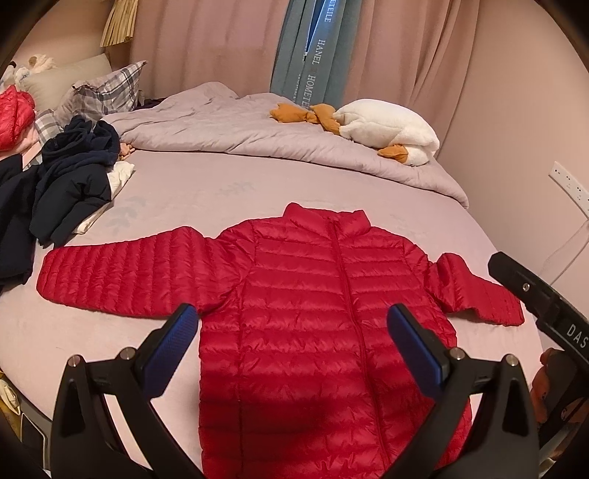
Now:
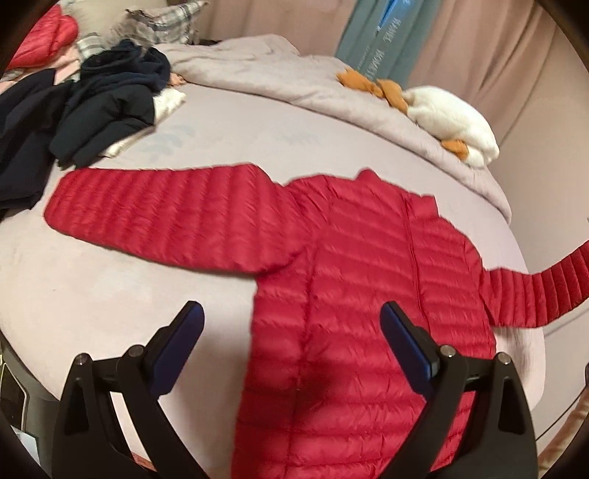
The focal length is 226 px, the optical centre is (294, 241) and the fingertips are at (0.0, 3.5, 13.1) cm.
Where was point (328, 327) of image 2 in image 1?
[257, 348]
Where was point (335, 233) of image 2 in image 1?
[260, 269]
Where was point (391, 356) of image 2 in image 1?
[320, 364]
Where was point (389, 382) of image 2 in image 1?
[321, 387]
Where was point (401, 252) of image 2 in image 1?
[329, 271]
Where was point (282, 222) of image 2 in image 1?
[213, 271]
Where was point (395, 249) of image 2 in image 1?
[322, 270]
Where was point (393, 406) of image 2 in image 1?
[330, 407]
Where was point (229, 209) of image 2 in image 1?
[172, 268]
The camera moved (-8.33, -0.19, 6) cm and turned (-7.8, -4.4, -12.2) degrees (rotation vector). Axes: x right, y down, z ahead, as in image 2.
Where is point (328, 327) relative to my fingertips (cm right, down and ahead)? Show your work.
Match in image 1: (257, 348)
Lens distortion: too large to triangulate
Estimated depth ≈ 21.8 cm
Right of the camera ≈ 3.4 cm
Down from the camera ≈ 8.8 cm
Offset = (right, down, depth) - fingertips = (3.4, 8.8, 21.8) - (0.0, 3.5, 13.1) = (3.4, 5.3, 8.7) cm
Between the fingers? no
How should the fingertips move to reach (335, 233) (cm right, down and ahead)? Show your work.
Match in image 1: (260, 269)
Lens distortion: small
With the camera's turn undone = (260, 269) rotated by (7.8, 4.4, 12.2) degrees = (276, 232)
Parallax in x = 276 - 335 = -59 px
Pixels from centre = 276 - 294 = -18 px
Depth = (focal length · move right - pixels from centre · move ahead) / parallax = (226 · (-8.33) - (-18) · 6) / (-59) = (-1882.58 - (-108)) / (-59) = -1774.58 / (-59) = 30.1 cm
Right of the camera ≈ 5.5 cm
Down from the camera ≈ -1.2 cm
Offset = (right, down, depth) - fingertips = (5.5, -1.2, 30.1) - (0.0, 3.5, 13.1) = (5.5, -4.7, 17.0) cm
Between the fingers? no
